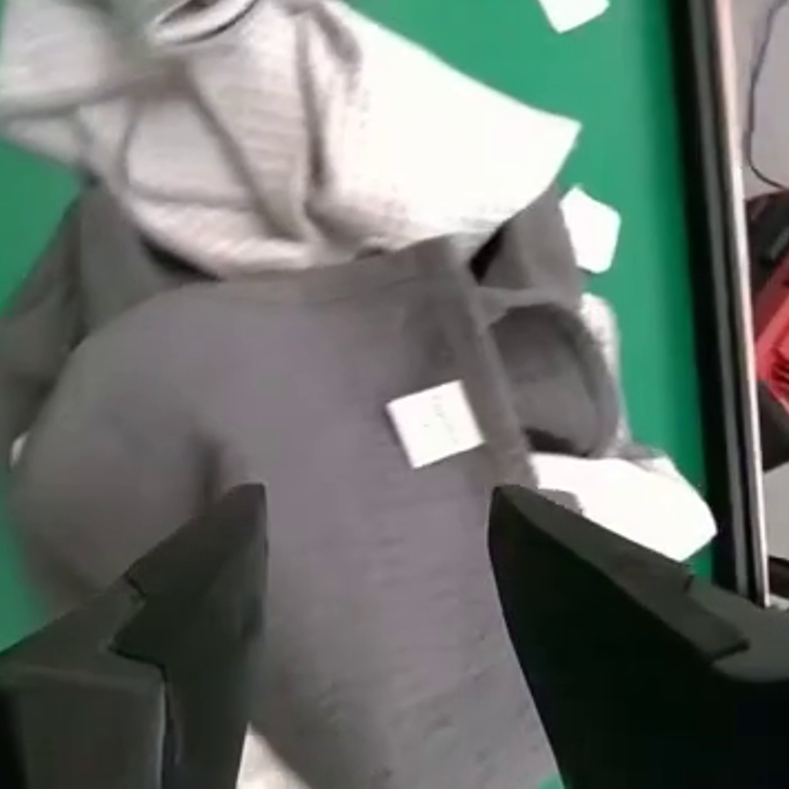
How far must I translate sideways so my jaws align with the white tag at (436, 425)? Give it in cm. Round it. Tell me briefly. Just about 3 cm right.
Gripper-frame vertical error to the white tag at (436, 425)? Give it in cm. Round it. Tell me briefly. The gripper should go 5 cm down.
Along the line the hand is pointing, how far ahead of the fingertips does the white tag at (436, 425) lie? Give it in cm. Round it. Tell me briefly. About 15 cm.
